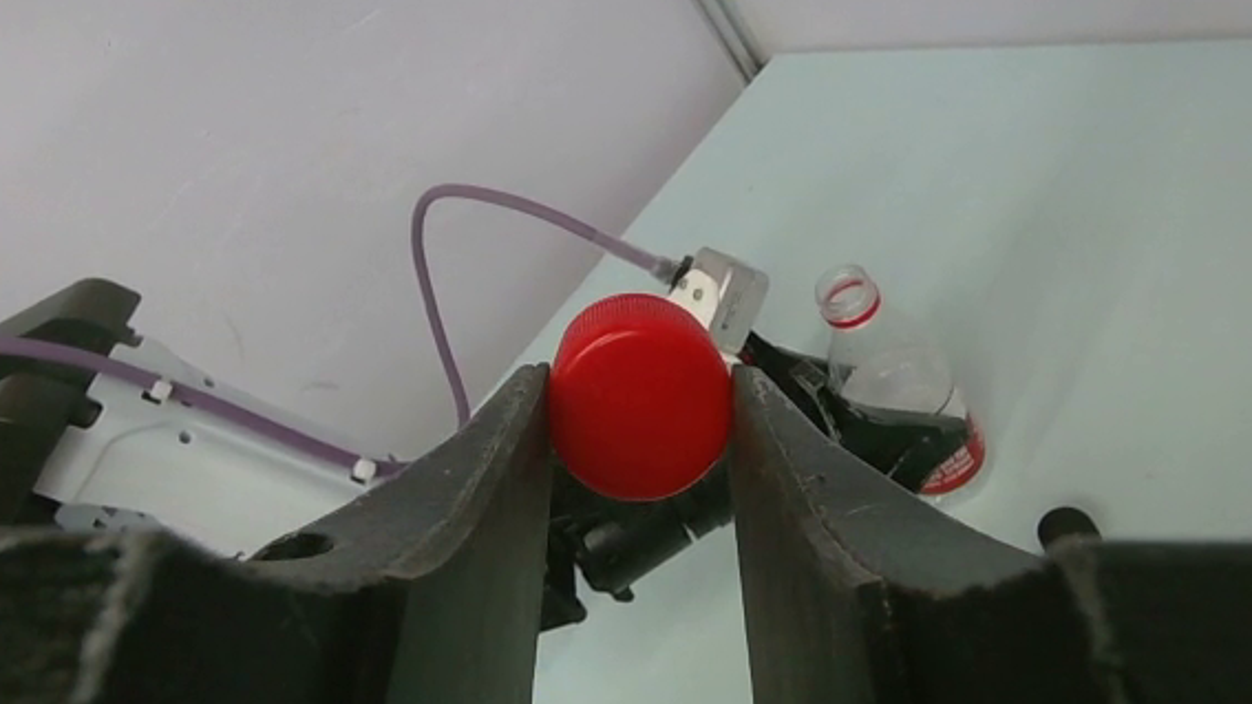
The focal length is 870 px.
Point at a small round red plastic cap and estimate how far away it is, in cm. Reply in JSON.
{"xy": [641, 382], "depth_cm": 13.2}
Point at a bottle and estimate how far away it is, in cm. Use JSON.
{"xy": [886, 363], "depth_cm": 45.5}
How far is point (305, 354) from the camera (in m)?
0.816
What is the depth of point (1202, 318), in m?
0.505
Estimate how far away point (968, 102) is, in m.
0.762
